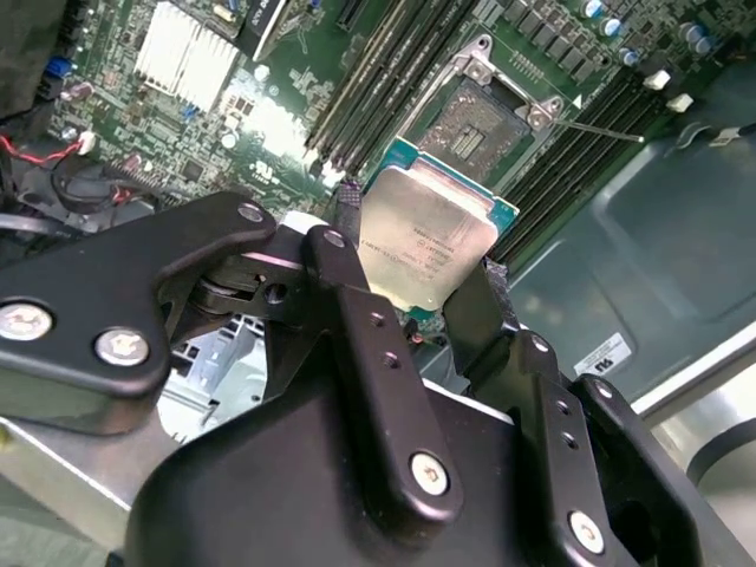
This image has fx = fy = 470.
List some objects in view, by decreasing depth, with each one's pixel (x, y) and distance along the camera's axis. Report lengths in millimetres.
1. red wire: [123, 195], 303 mm
2. metal CPU socket: [474, 130], 280 mm
3. green motherboard: [312, 96], 271 mm
4. black memory slot: [399, 102], 270 mm
5. black memory slot: [383, 41], 253 mm
6. black memory slot: [411, 45], 253 mm
7. silver heat sink: [178, 57], 252 mm

